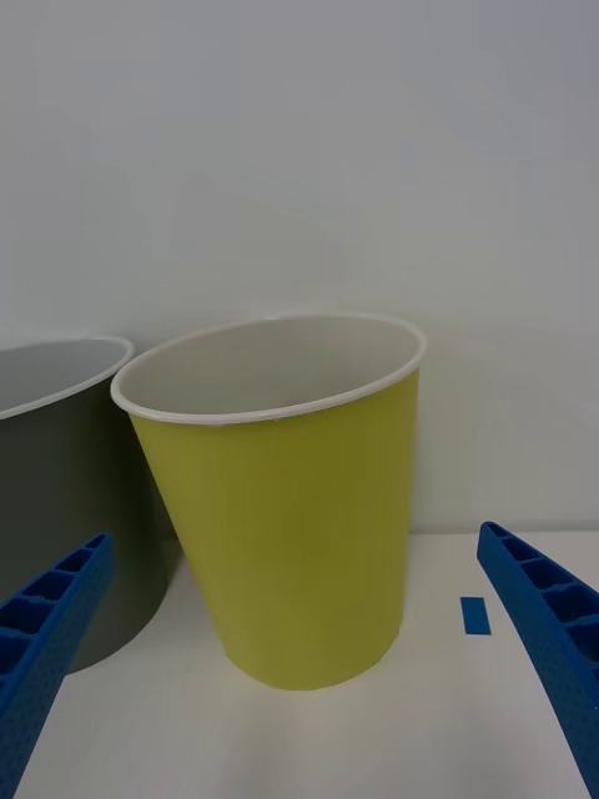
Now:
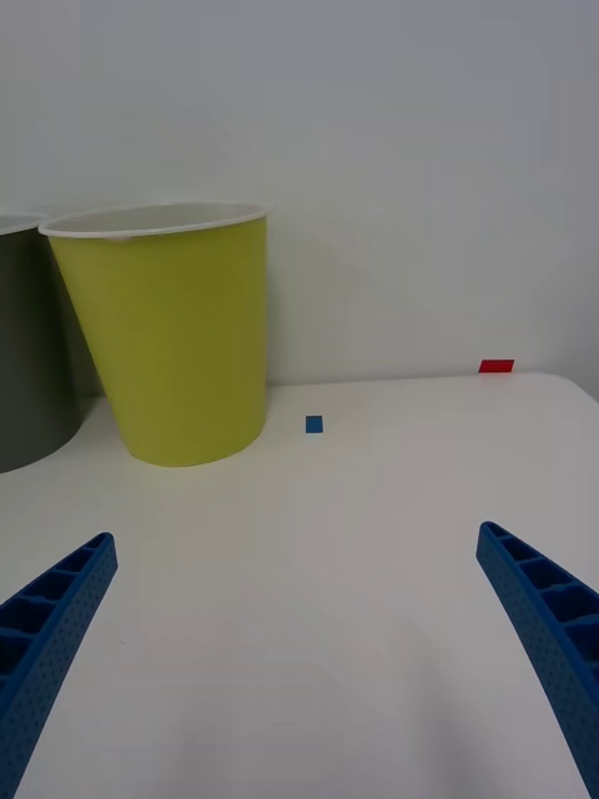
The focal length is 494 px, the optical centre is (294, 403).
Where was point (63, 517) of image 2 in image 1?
[134, 781]
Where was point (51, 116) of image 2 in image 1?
[140, 227]
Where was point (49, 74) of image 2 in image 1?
[138, 180]
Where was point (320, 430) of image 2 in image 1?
[485, 630]
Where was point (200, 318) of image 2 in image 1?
[328, 519]
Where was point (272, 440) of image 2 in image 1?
[419, 644]
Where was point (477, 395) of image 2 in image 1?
out of view
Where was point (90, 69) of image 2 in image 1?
[185, 169]
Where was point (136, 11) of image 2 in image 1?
[242, 96]
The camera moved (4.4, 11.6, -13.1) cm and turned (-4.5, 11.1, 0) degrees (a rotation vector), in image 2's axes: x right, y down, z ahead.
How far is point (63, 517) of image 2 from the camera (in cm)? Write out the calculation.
Match in image 1: (134, 781)
Lens distortion: too large to triangulate
Estimated depth ≈ 43.1 cm
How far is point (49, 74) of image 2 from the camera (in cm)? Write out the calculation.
Match in image 1: (138, 180)
Lens distortion: too large to triangulate
Estimated depth ≈ 47.7 cm
